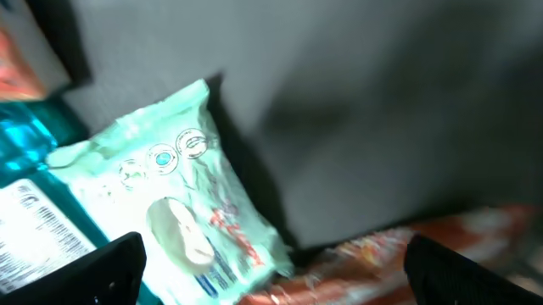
How far does the camera sit from the blue packet located at (25, 221)?
(A) 26 cm
(B) 13 cm
Answer:
(B)
Which is further into the scene, the spot at (97, 252) or the orange packet located at (373, 261)?
(A) the spot at (97, 252)
(B) the orange packet located at (373, 261)
Answer:
(B)
Of the pale green packet located at (174, 211) and the spot at (403, 207), which has the smaller depth?
(A) the spot at (403, 207)
(B) the pale green packet located at (174, 211)
Answer:
(B)
what is distance between the blue packet located at (25, 221) and the pale green packet located at (174, 211)
(A) 3 cm
(B) 7 cm
Answer:
(B)
